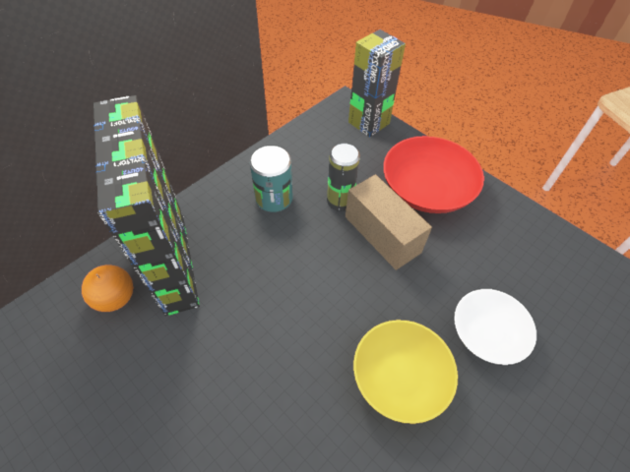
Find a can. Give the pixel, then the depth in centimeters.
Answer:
[342, 175], 76.2 centimeters

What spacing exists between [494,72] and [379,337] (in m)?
2.131

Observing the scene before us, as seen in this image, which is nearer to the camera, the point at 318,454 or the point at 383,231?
the point at 318,454

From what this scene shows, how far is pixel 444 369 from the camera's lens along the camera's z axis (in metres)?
0.654

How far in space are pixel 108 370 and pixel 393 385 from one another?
43.6 cm

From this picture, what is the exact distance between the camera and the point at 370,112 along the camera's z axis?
3.013 ft

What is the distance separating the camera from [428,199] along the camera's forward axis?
2.841ft

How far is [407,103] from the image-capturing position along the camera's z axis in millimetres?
2173

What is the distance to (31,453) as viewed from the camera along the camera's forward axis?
60.2 centimetres

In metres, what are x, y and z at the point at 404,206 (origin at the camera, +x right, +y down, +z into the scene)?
(0.155, -0.052, 0.755)

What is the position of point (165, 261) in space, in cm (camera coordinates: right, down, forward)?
(-20.6, 3.5, 59.9)

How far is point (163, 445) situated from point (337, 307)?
32.9 cm

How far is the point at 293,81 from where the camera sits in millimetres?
2263

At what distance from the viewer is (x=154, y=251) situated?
1.884ft

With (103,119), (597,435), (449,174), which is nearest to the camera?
(103,119)

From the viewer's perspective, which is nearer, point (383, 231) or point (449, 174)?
point (383, 231)

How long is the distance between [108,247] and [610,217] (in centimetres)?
187.3

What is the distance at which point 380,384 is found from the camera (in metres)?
0.658
